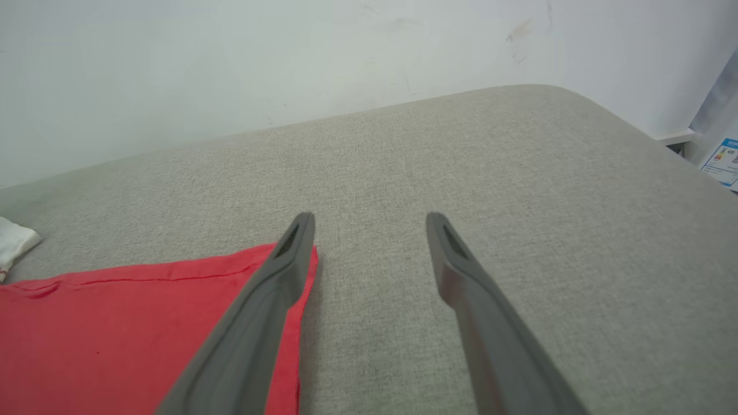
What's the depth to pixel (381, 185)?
Close to 24.3cm.

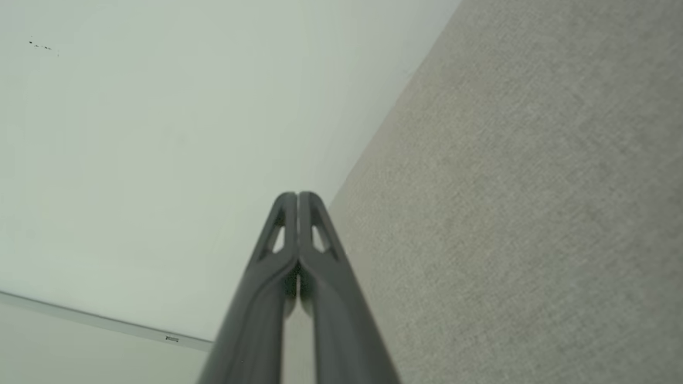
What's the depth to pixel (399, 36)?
Close to 56.9cm.

